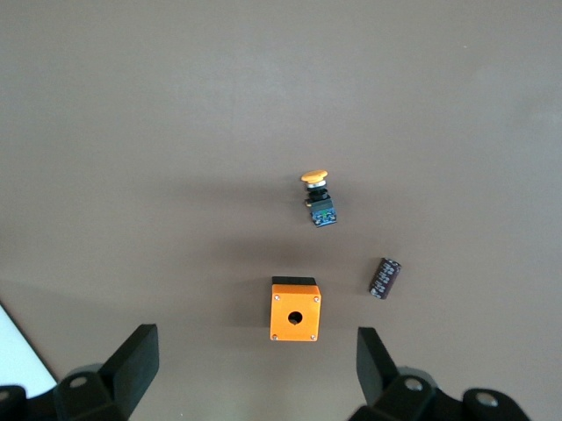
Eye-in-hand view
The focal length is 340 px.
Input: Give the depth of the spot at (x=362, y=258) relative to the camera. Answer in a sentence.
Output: The camera's distance to the spot at (x=362, y=258) comes out to 553 mm.
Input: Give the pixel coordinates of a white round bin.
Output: This photo doesn't show any white round bin.
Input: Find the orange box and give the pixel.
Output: (x=296, y=310)
